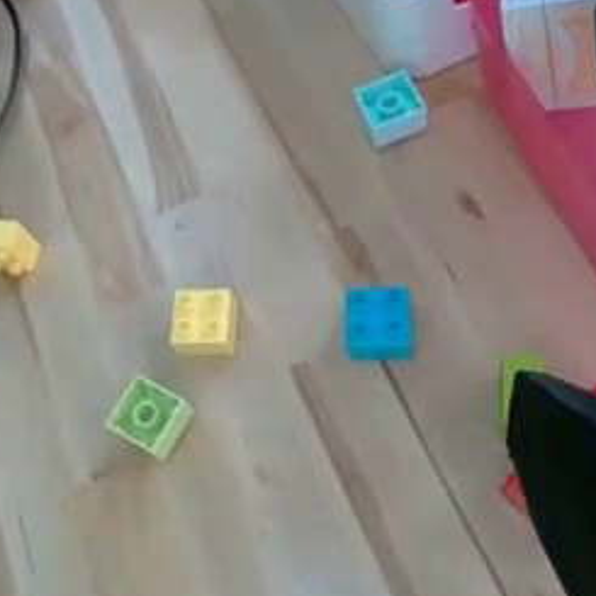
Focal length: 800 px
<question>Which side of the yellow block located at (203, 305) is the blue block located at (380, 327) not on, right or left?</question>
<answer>left</answer>
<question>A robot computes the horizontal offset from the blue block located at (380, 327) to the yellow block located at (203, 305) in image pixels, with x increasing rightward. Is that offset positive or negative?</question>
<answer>negative</answer>
